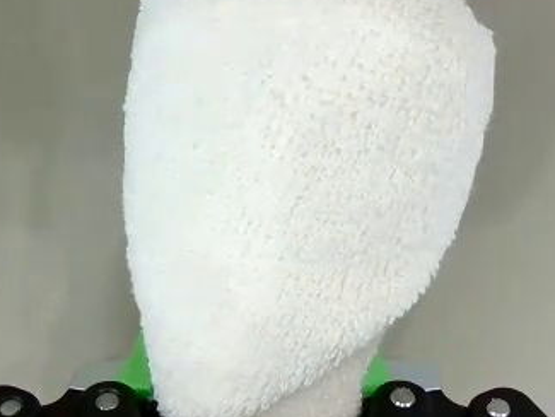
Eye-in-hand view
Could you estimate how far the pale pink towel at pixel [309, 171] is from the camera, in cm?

9.5cm

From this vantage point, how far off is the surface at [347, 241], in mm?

99mm

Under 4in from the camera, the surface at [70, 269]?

nope

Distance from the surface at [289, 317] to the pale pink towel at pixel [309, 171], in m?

0.024m

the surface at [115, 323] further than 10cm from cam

yep

